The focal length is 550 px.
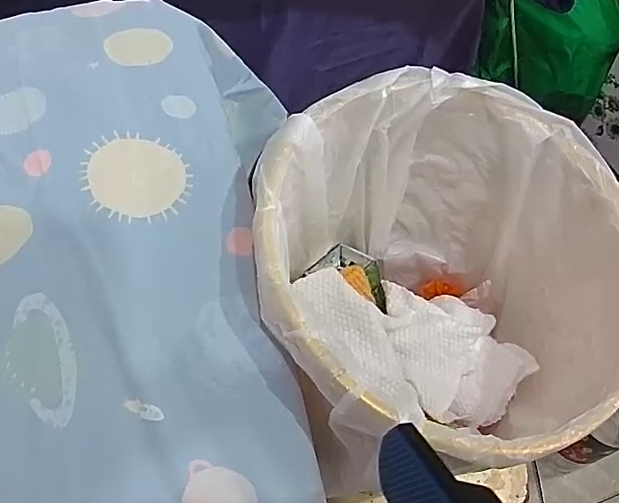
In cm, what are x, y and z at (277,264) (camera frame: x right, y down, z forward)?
(-1.5, 0.6, 26.4)

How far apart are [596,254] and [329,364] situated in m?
0.222

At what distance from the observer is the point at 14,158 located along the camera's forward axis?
0.307m

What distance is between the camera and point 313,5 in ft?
1.997

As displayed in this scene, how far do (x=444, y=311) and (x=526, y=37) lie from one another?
49.4 centimetres

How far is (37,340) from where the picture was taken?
249mm

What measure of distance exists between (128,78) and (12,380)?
0.231 metres

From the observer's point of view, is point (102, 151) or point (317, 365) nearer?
point (317, 365)

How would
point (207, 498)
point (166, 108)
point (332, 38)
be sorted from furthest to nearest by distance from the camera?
point (332, 38) > point (166, 108) > point (207, 498)

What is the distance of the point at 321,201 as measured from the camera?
0.381 metres

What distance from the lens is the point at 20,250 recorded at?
27.4 cm

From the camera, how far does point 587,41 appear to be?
0.670 metres

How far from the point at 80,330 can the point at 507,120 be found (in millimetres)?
304

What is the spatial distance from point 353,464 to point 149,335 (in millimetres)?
122

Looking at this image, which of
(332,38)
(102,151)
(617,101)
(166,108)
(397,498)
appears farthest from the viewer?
(617,101)

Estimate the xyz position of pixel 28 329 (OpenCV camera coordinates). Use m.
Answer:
(-0.142, 0.040, 0.251)

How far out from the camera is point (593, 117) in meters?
0.770

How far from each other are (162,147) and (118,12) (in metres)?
0.174

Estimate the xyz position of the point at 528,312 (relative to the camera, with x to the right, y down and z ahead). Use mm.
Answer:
(180, 46, 418)

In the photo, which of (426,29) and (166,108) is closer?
(166,108)

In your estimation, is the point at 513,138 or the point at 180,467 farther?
the point at 513,138

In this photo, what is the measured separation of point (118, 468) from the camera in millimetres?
223

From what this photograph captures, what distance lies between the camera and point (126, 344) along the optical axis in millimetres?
257
